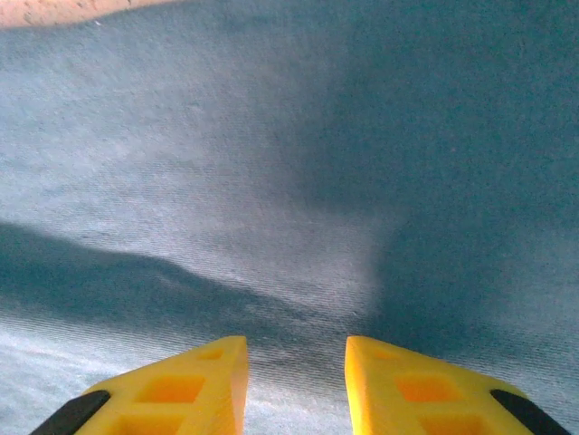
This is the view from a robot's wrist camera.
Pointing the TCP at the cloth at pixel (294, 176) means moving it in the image up.
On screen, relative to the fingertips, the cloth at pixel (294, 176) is higher.
